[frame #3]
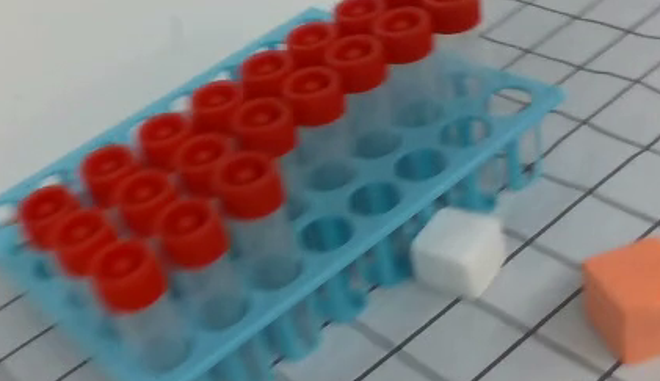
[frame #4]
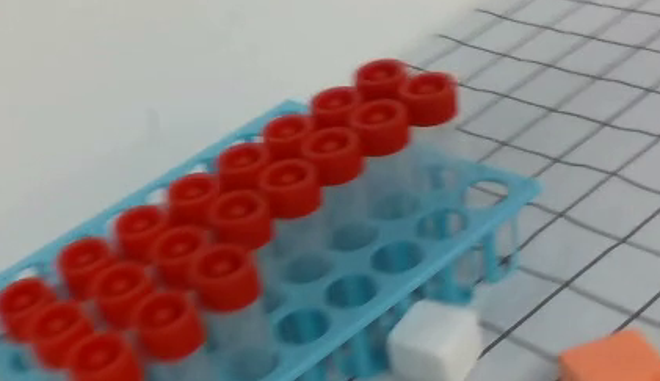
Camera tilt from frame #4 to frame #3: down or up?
Down

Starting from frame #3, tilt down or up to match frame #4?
Up

